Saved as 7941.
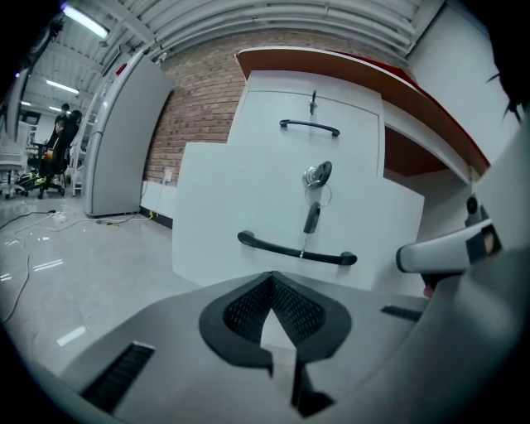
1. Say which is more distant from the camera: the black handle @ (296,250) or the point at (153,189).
The point at (153,189) lies farther out.
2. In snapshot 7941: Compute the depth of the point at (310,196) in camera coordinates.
Around 21.8 centimetres.
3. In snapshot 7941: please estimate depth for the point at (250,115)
Its depth is about 22.6 centimetres.
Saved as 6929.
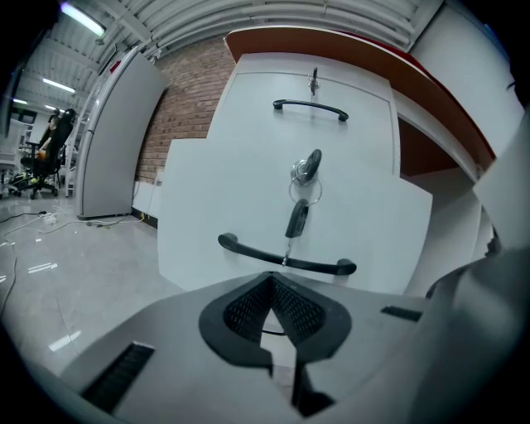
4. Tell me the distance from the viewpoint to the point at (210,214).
I'd say 17.7 centimetres.
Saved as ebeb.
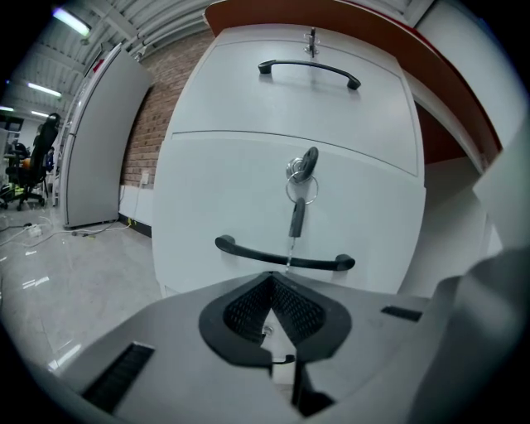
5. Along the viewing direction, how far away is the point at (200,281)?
About 11.6 centimetres.
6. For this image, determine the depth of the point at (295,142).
10.2 centimetres from the camera.
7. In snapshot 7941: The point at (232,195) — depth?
Depth: 24.3 centimetres.
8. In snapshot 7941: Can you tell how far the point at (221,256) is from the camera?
Roughly 25.2 centimetres.
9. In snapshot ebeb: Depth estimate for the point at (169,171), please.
It's roughly 11.7 centimetres from the lens.
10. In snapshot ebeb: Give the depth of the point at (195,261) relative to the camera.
11.6 centimetres or so.
